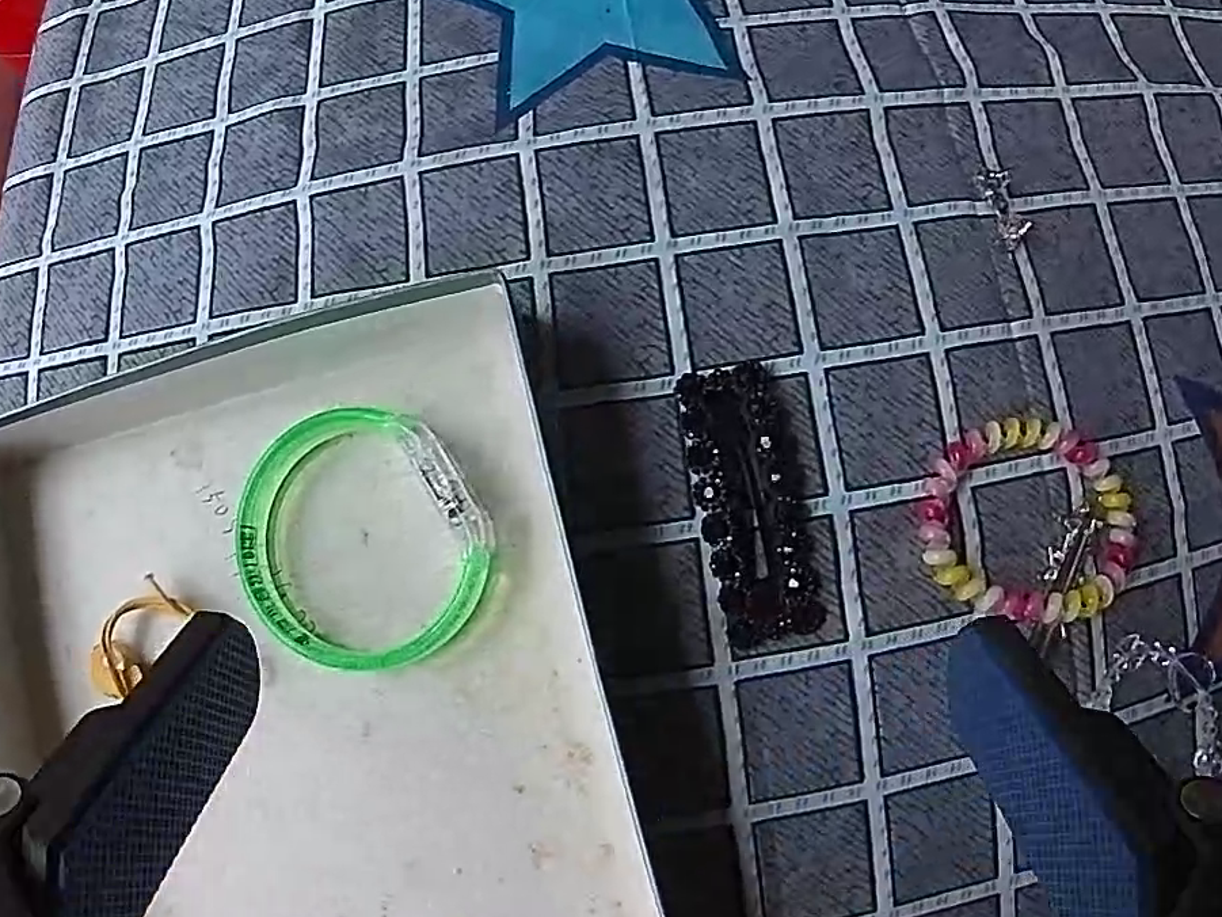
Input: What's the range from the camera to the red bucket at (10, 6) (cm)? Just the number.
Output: 71.0
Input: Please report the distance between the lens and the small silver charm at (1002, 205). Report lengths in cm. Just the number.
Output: 25.8
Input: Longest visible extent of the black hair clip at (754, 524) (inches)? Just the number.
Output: 3.2
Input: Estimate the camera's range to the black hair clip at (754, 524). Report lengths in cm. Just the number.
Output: 23.6
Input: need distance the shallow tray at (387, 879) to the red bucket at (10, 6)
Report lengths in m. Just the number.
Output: 0.977
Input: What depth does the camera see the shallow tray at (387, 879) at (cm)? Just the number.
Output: 21.4
